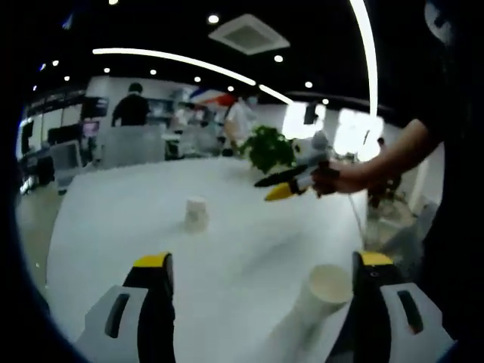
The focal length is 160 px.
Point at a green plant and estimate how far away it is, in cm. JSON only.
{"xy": [269, 149], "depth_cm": 79.2}
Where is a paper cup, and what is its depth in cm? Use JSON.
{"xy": [327, 290], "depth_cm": 16.3}
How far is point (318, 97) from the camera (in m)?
4.454
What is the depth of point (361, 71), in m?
2.289
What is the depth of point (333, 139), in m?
4.544
